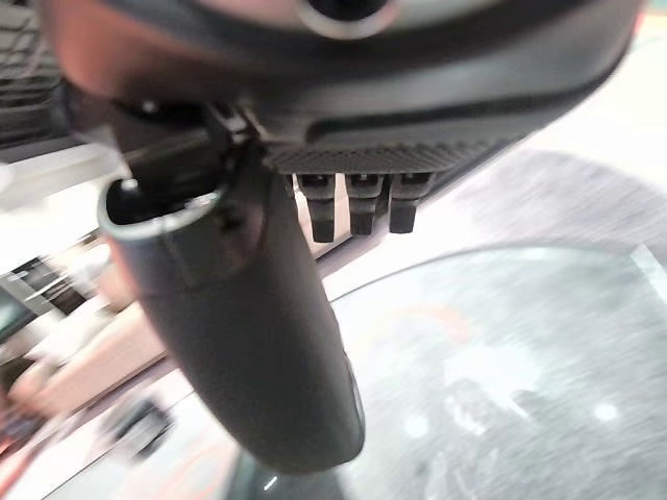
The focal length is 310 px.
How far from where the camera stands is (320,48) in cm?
3.9

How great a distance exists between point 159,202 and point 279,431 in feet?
0.181

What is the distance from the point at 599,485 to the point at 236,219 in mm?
150

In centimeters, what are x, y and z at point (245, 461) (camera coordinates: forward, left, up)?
(21.2, 5.8, -13.6)

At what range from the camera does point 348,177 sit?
0.115 meters

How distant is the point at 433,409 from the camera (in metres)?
0.158

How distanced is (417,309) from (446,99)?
0.186 m

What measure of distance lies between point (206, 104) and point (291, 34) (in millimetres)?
16

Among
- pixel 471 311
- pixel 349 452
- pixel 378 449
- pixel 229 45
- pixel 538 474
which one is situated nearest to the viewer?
pixel 229 45

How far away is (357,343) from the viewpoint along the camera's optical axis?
0.715 feet

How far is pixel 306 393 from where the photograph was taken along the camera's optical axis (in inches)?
2.78

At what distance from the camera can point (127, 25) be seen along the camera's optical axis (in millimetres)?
38

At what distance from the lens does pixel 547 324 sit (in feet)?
0.550

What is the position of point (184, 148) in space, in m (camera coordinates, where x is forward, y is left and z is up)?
(0.048, 0.022, 0.017)

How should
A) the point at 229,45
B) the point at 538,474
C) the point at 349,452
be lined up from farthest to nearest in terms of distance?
the point at 538,474, the point at 349,452, the point at 229,45

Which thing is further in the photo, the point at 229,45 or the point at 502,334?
the point at 502,334

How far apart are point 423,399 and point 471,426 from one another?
2.6cm

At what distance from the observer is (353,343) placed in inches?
8.67

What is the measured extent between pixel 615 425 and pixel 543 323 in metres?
0.058

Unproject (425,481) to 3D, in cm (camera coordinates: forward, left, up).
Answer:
(13.4, -4.0, -9.4)

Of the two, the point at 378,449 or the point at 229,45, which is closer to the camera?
the point at 229,45

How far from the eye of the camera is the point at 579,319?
0.534 feet

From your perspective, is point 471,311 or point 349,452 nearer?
point 349,452
